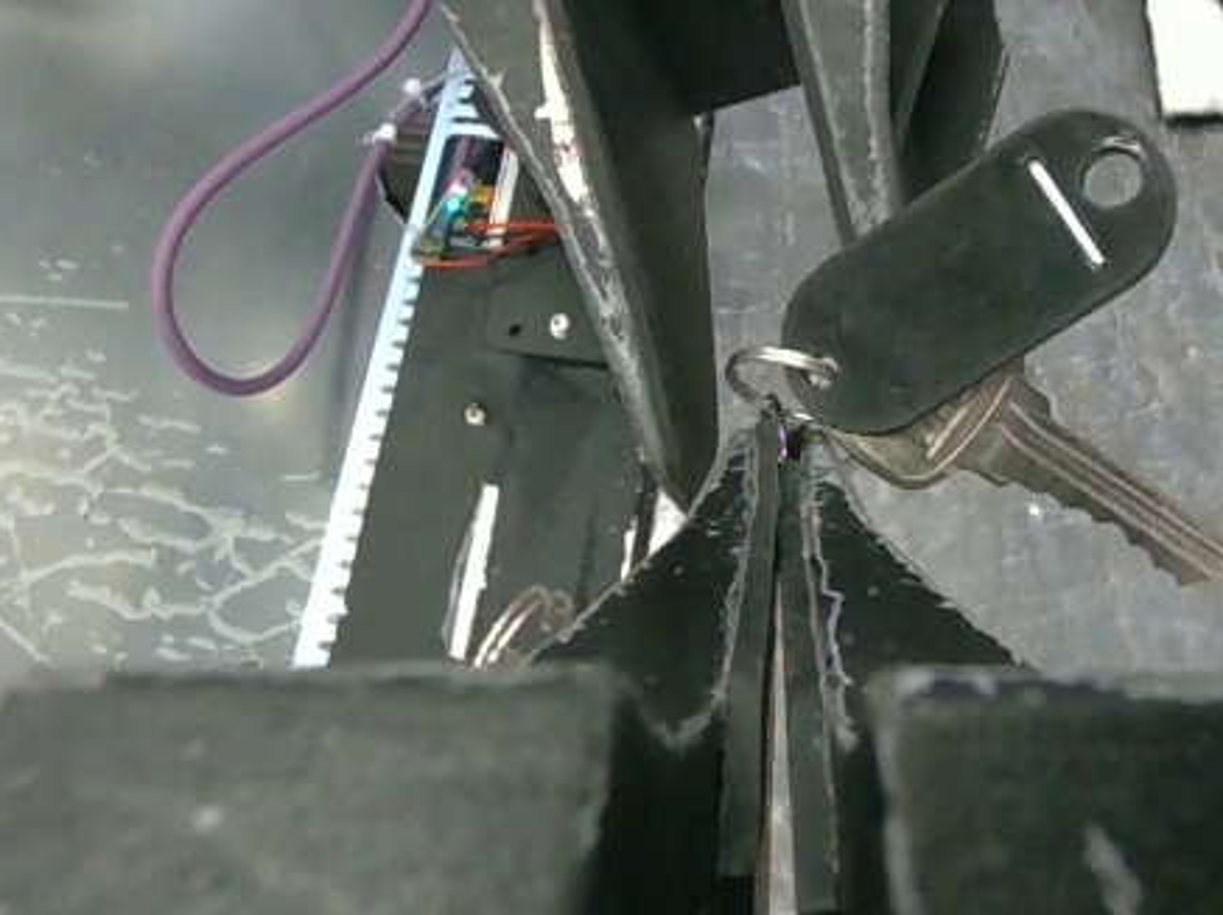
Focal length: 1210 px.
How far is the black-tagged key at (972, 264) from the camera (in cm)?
13.6
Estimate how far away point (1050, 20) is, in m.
0.62
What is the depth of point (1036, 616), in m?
0.50
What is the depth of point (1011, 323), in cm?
13.2
